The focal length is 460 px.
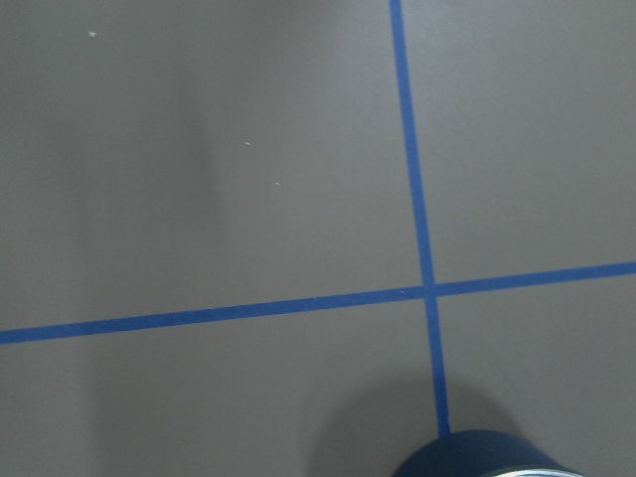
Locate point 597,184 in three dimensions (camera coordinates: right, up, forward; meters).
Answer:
(0.235, 0.047, 0.386)

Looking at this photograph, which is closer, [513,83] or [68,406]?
[68,406]

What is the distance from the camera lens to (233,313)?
1.179 feet

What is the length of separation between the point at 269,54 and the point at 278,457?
318 millimetres

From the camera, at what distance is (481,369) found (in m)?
0.371

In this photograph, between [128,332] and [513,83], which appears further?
[513,83]

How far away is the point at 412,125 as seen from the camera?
1.238 ft

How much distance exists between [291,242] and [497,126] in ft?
0.642

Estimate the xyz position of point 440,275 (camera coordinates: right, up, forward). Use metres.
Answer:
(0.099, -0.029, 0.373)

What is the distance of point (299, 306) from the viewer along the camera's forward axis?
0.363m

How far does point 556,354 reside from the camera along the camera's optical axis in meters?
0.376

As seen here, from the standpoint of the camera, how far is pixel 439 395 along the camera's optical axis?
1.207 feet

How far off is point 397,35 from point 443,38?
1.55 inches

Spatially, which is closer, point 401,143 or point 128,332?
point 128,332

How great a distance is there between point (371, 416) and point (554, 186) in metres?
0.241

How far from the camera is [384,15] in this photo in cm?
37.9

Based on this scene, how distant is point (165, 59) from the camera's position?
365mm

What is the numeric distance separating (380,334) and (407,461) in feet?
0.327

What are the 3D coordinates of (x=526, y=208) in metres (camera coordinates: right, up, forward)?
(0.172, 0.027, 0.381)

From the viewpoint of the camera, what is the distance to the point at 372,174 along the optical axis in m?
0.373

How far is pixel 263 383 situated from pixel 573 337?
0.836 feet
